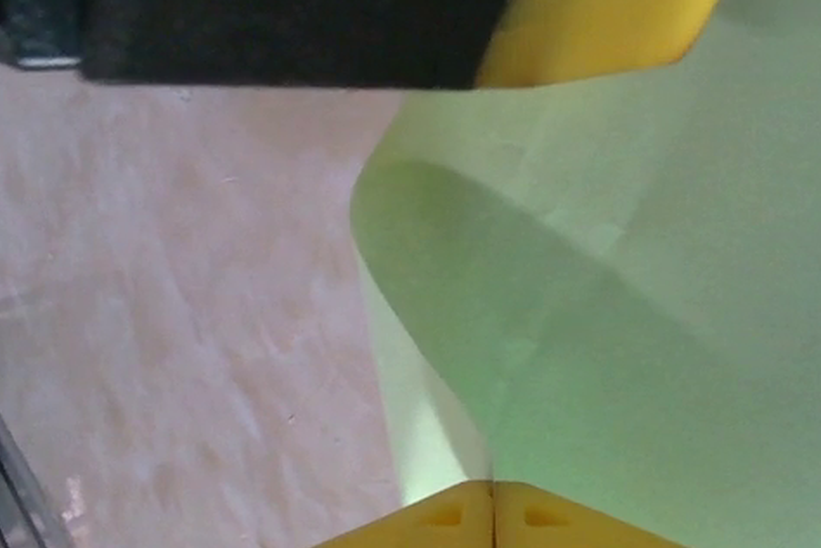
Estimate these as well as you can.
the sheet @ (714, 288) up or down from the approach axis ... up
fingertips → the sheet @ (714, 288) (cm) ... 4.6
